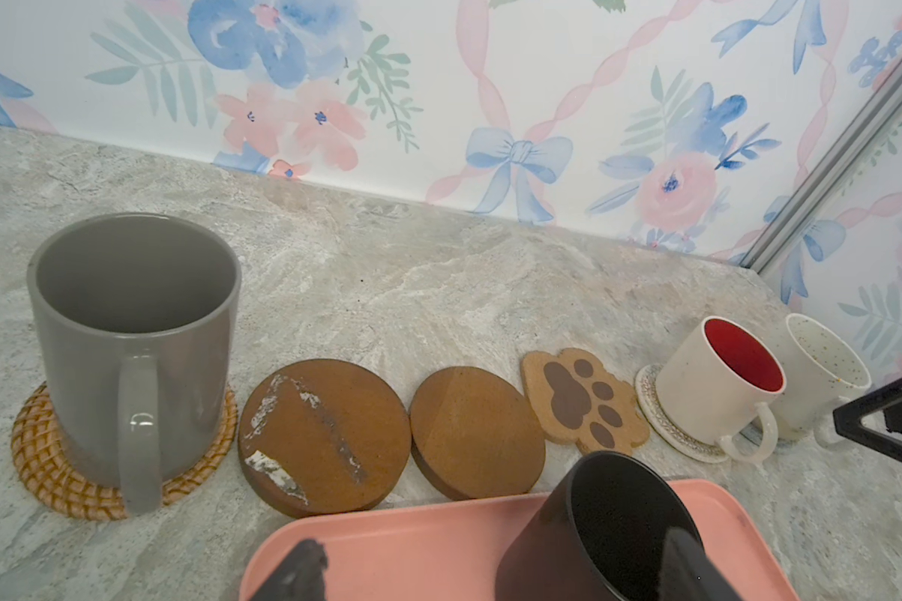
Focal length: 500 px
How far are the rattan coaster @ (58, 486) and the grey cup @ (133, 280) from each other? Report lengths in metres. Around 0.10 metres.
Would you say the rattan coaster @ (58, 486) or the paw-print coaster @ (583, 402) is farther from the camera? That would be the paw-print coaster.
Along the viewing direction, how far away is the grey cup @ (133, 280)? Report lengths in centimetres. I'd estimate 26 centimetres.
